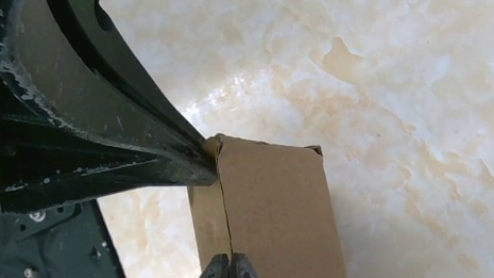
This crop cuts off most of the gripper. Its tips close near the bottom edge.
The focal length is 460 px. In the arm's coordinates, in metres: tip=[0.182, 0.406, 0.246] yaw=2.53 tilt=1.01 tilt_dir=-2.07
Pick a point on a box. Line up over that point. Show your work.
Box: at (262, 214)
Where the gripper would land: (284, 264)
Gap right in the picture ≈ 0.006 m (measured parallel to the ground, though from here the point appears left of the landing spot)
Gap up in the picture ≈ 0.020 m
Picture right, in the arm's axes = (cos(yaw), sin(yaw)) = (cos(2.53), sin(2.53)) = (-0.819, 0.574)
Picture up, in the arm's axes = (-sin(yaw), cos(yaw)) = (-0.574, -0.819)
Move = gap right · picture right + gap up · picture up = 0.006 · (-0.819, 0.574) + 0.020 · (-0.574, -0.819) = (-0.016, -0.013) m
New position = tip + move = (0.182, 0.406) + (-0.016, -0.013) = (0.166, 0.393) m
Length of the move = √((-0.016)² + (-0.013)²) = 0.021 m
Lined up before moving (within 0.02 m)? 0.021 ≥ 0.02, so no
